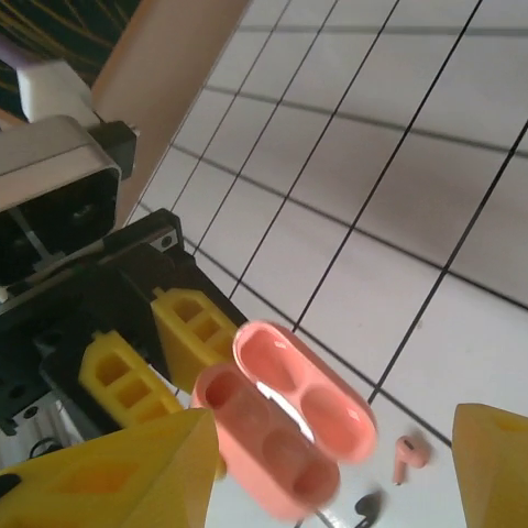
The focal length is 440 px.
After rotating the image a quarter turn to the right, would the pink earbud near (410,450) sit below or above the lid? -> below
Sorting items by how far they are from the camera, closest first, does the lid come after the pink earbud near (410,450)? -> no
Swiping on a touchscreen showing this image from the lid straight over to the pink earbud near (410,450), would the swipe go left or right? -> right
A rope from the camera is just long enough to reach the lid. Would it reach the pink earbud near (410,450) too? -> no
